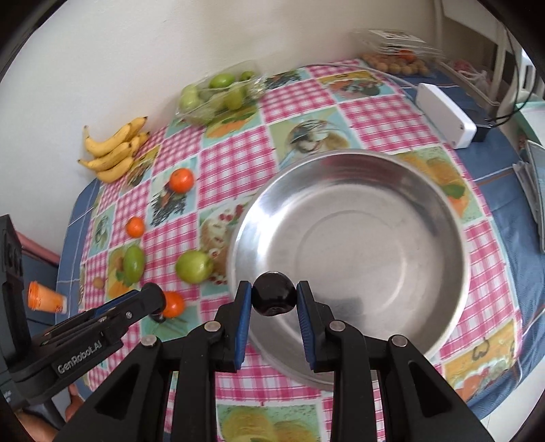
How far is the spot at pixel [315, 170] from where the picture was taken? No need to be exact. Approximately 9 inches
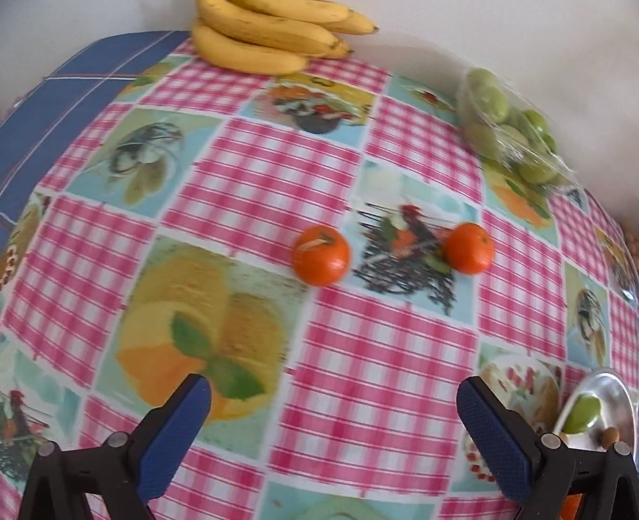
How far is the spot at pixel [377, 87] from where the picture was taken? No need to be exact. Approximately 12 inches
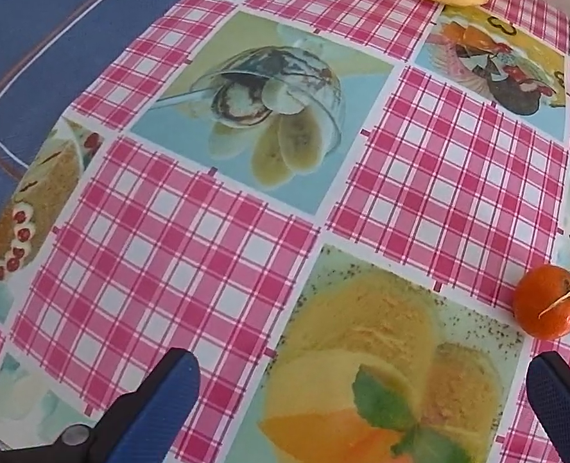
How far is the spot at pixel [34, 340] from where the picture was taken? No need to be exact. Approximately 6 inches
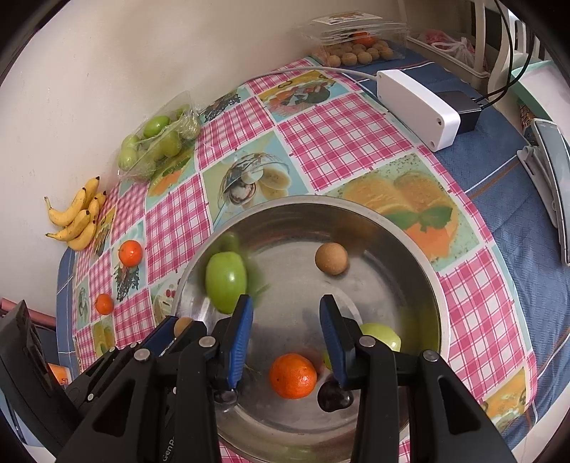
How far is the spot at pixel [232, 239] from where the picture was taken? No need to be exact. Approximately 8 inches
